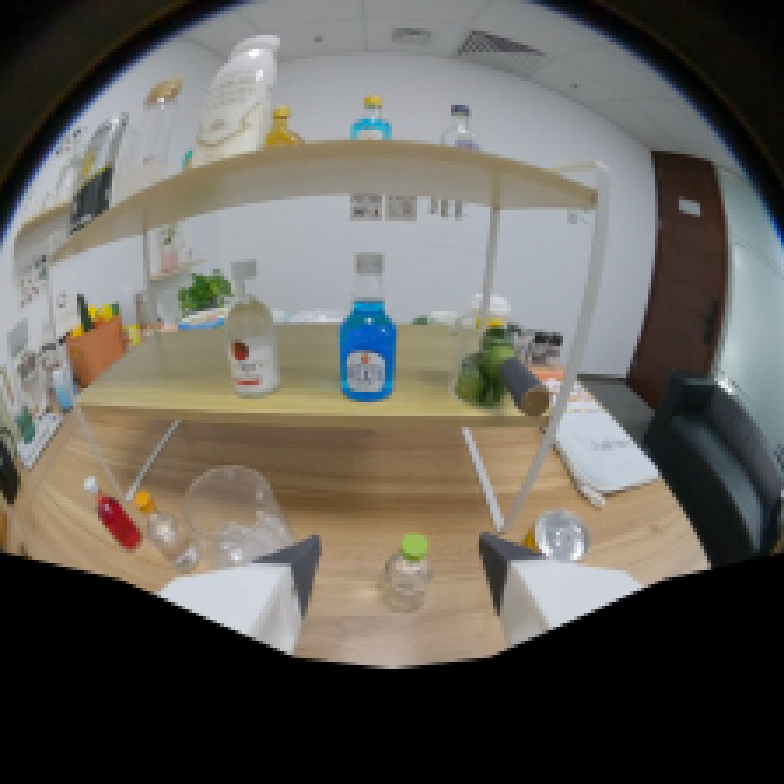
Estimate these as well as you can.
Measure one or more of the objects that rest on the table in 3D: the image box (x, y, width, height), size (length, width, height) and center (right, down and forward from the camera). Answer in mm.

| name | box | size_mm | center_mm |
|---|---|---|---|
| small jar with green lid | [382, 532, 48, 80] | [30, 28, 98] | [11, 147, 199] |

